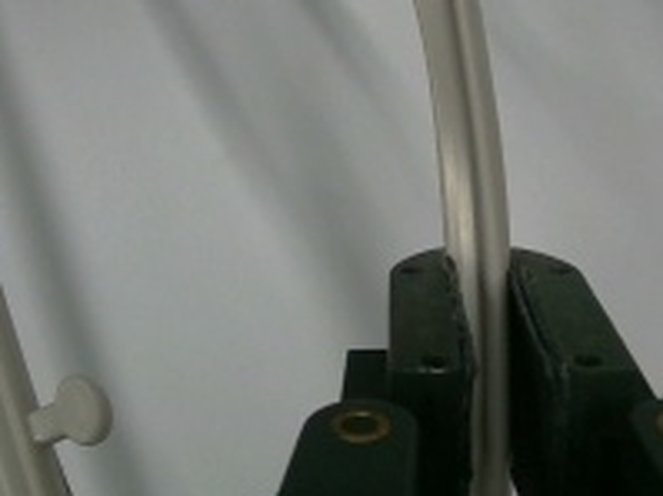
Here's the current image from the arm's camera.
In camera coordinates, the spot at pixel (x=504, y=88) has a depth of 193 millimeters.
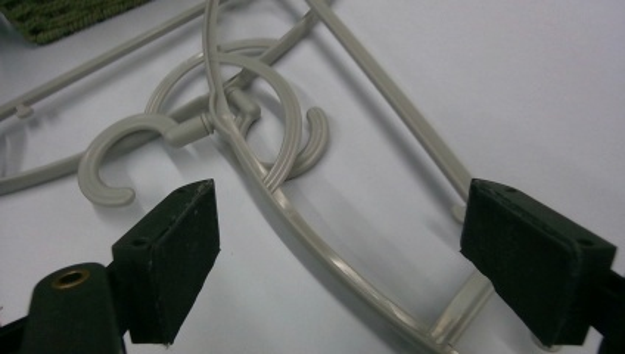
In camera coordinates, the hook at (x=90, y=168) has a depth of 189 millimeters.
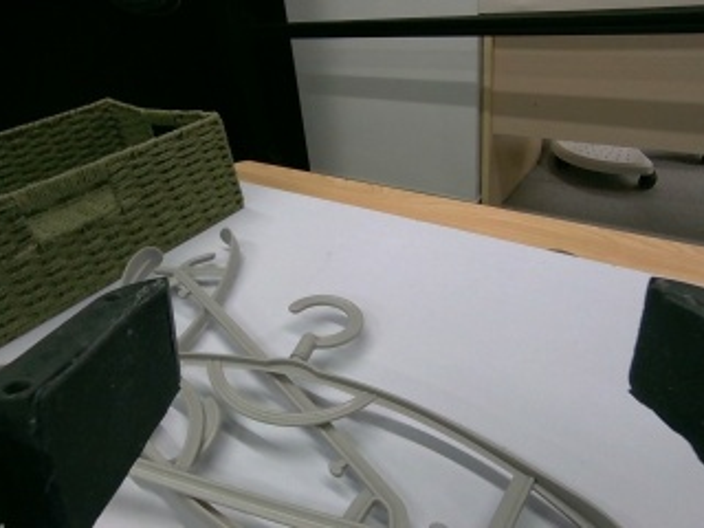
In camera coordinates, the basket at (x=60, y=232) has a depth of 442 millimeters.
